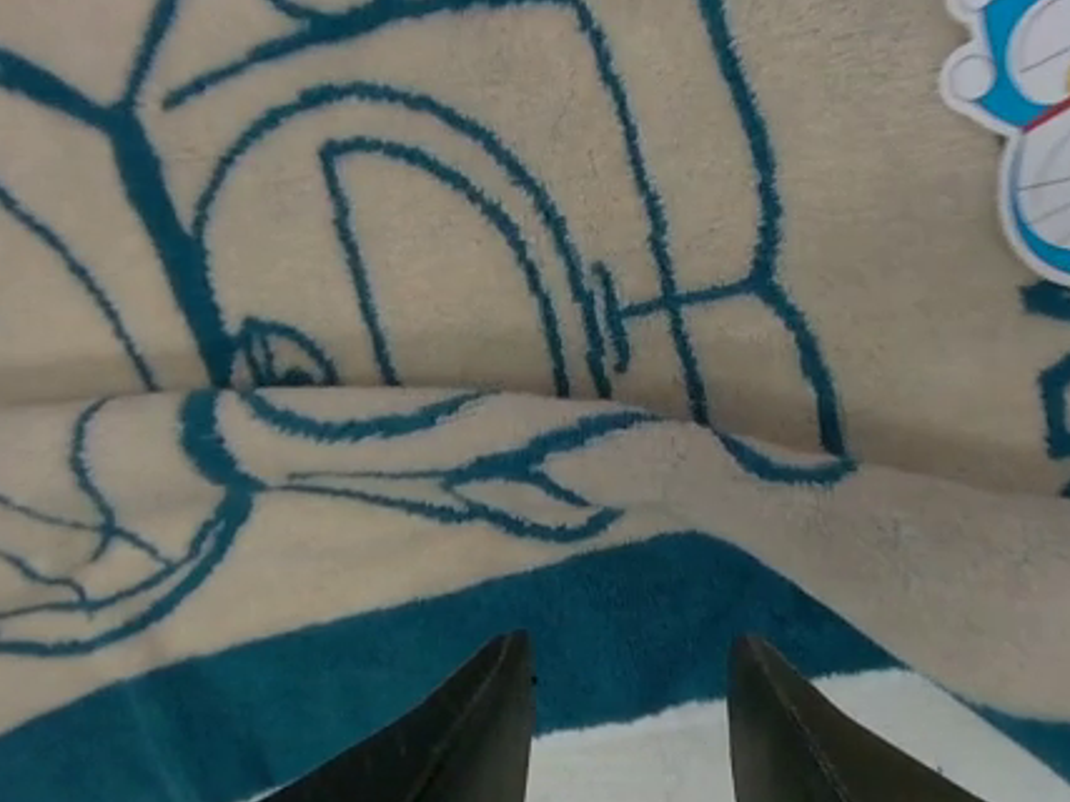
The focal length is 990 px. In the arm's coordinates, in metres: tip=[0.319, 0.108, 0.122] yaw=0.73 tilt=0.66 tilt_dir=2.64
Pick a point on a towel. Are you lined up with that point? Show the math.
Towel: at (324, 307)
Spot straight below the gripper: (734, 514)
Offset right in the image ≈ -0.105 m
Offset up in the image ≈ 0.050 m
Image right, in the arm's axes = (cos(yaw), sin(yaw)) = (cos(0.73), sin(0.73)) = (0.745, 0.667)
Image up, in the arm's axes = (-sin(yaw), cos(yaw)) = (-0.667, 0.745)
Move = offset right · image right + offset up · image up = -0.105 · (0.745, 0.667) + 0.050 · (-0.667, 0.745) = (-0.112, -0.033) m
Target = tip + move = (0.319, 0.108) + (-0.112, -0.033) = (0.207, 0.075) m
Length of the move = √((-0.112)² + (-0.033)²) = 0.117 m
Lined up (within 0.02 m)? 0.117 ≥ 0.02, so no
